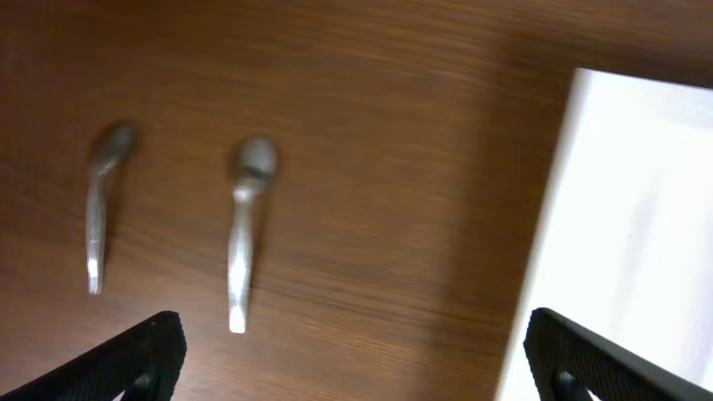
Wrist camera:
(1) Which vertical edge of the picture, left or right, is furthest from the slim metal handle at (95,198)?
Solution: right
(2) Sliding the camera sideways to centre the slim metal handle, which way should it move, left or right?
Solution: left
